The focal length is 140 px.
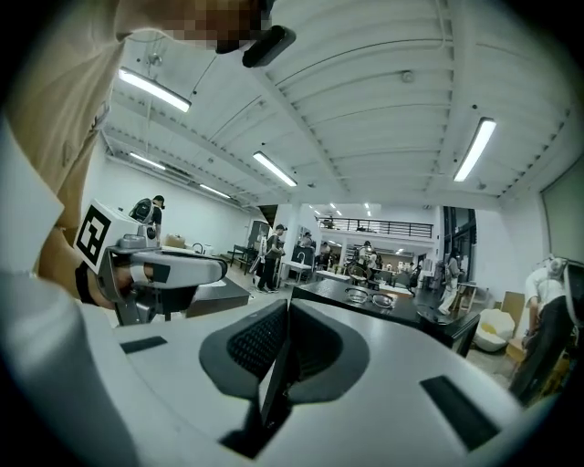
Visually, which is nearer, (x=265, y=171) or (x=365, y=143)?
(x=365, y=143)

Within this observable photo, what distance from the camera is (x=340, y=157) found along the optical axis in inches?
84.92

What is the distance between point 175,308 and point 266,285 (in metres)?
3.374

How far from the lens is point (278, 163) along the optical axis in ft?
9.027

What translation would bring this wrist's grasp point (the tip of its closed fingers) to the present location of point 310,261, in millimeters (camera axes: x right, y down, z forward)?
(530, 793, 3747)

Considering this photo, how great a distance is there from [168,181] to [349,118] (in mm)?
5662

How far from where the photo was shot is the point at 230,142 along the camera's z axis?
225.0cm

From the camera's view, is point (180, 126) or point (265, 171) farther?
point (265, 171)

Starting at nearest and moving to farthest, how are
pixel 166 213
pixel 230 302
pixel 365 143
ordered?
pixel 230 302
pixel 365 143
pixel 166 213

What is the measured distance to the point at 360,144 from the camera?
174.3 cm

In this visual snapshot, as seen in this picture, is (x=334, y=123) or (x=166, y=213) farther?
(x=166, y=213)

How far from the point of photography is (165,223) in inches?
152.91

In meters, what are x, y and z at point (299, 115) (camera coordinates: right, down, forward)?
(0.097, -1.521, 1.489)

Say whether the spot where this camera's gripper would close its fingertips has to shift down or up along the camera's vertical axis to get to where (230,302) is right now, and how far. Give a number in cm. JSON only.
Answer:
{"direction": "down", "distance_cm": 43.1}

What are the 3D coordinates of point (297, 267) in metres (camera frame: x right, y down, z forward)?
(0.115, 0.879, 3.290)

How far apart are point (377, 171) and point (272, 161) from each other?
1959mm

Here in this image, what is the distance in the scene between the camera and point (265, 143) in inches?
86.24

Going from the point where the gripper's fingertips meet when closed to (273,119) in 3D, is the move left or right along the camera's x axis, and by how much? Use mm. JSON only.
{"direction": "left", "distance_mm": 263}

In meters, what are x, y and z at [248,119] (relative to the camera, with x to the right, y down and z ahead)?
(-0.651, -1.669, 1.678)

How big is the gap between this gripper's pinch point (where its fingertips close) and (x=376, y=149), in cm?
244.9

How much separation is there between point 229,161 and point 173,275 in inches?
129.27

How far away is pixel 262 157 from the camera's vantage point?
2143 millimetres

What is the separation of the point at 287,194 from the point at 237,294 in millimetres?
3698

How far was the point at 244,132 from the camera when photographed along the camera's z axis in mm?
1962

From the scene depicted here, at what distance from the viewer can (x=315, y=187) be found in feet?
9.243

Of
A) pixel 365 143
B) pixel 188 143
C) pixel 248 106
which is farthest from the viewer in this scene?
pixel 188 143

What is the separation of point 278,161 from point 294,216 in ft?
5.596
